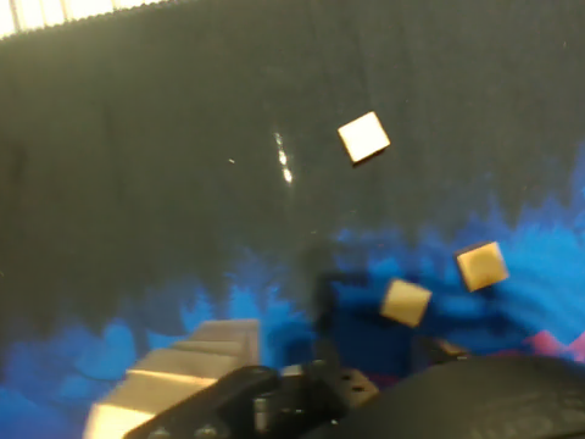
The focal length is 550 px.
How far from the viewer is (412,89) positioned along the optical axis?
1.539ft

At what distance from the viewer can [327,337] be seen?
1.560ft

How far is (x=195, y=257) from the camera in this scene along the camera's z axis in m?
0.478

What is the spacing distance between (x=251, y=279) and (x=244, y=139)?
121 millimetres

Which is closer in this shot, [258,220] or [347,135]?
[347,135]

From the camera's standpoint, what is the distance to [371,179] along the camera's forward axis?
47.1 cm

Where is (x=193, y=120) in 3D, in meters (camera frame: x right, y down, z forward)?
(-0.086, -0.086, 0.476)

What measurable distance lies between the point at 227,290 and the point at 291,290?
0.185ft

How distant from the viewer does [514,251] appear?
0.468 m

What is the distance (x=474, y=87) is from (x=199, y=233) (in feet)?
0.867

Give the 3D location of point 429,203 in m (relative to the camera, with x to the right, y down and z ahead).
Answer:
(0.116, -0.014, 0.470)

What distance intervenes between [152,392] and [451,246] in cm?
31.2

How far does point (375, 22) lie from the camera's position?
46.9 cm

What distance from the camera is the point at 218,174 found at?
0.476 m

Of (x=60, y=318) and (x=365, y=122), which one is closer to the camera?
(x=365, y=122)

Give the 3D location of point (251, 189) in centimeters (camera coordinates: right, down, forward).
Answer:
(-3.5, -2.6, 47.5)

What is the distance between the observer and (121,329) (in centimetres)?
48.1

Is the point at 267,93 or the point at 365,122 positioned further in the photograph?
the point at 267,93

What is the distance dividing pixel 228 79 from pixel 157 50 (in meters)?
0.067

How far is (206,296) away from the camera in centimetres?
47.8

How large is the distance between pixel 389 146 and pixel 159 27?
223 mm
